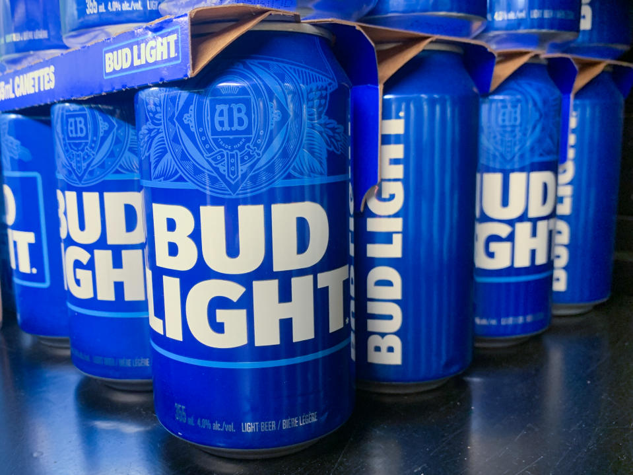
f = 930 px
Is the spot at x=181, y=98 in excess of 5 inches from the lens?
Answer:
yes
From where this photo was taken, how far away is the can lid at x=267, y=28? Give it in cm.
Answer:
27.6 centimetres
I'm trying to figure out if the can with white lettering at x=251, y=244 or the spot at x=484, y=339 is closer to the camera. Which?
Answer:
the can with white lettering at x=251, y=244
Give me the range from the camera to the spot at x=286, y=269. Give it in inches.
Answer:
11.1 inches
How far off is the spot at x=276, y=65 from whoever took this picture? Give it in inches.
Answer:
10.8 inches
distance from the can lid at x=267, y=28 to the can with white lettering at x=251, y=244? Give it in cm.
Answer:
6.4 centimetres
